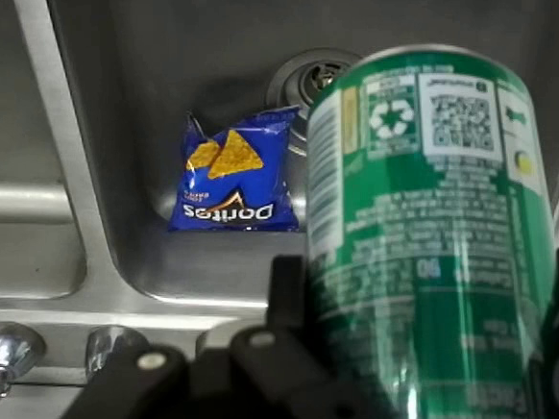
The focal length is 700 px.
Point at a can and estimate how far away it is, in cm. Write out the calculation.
Pixel: (431, 242)
Opposite edges: (308, 248), (554, 243)
Apparent size = √((554 - 308)² + (248 - 243)²) = 246 px
True size ≈ 5.2 cm
Depth = focal length × true size / apparent size = 700 × 5.2 / 246 = 14.8 cm
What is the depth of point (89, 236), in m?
0.581
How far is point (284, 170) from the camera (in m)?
0.615
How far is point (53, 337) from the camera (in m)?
0.639
